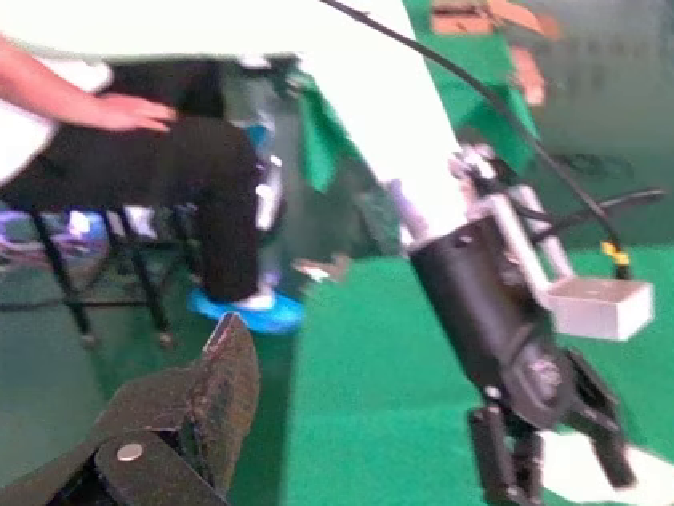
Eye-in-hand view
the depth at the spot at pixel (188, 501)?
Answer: 9.0 cm
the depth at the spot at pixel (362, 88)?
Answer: 44.2 cm
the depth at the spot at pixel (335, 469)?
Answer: 62.3 cm
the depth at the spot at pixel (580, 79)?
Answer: 246.0 cm
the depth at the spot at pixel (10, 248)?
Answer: 205.7 cm
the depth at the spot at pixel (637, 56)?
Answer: 250.0 cm
